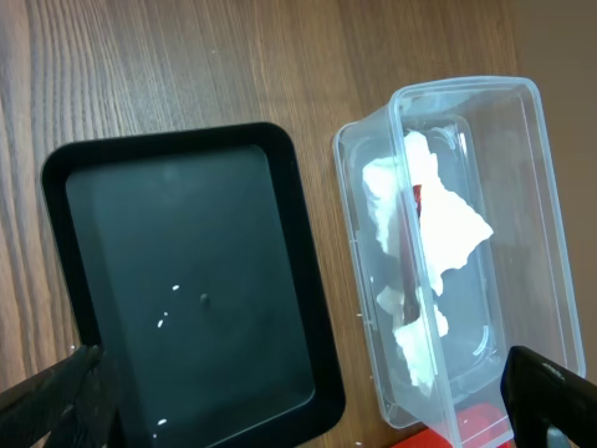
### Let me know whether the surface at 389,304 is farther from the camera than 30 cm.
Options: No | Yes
Yes

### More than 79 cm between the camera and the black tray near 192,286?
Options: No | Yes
No

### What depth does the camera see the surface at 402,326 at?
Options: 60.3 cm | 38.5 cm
38.5 cm

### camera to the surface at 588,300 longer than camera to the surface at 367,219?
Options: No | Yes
Yes

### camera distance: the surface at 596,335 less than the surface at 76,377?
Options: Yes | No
No

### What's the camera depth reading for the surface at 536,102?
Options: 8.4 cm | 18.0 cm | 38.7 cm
38.7 cm

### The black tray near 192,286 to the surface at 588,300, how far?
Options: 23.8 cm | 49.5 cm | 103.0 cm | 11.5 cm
49.5 cm

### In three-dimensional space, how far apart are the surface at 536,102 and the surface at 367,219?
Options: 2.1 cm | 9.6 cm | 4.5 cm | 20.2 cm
20.2 cm

